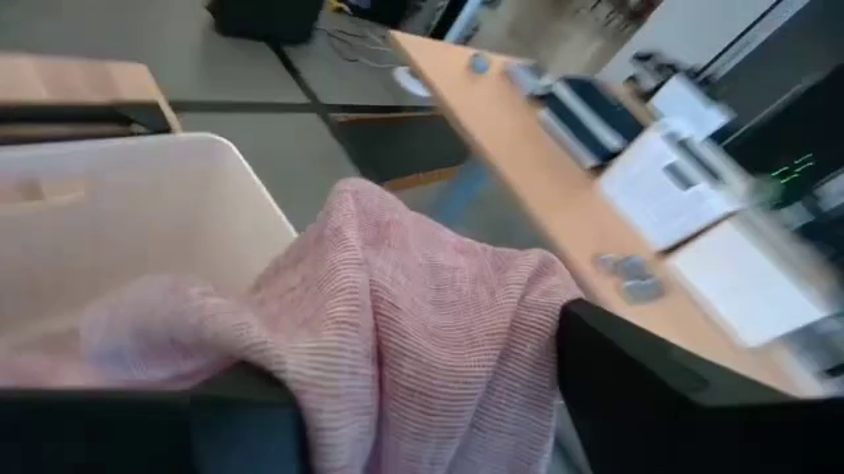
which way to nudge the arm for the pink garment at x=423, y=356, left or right Left.
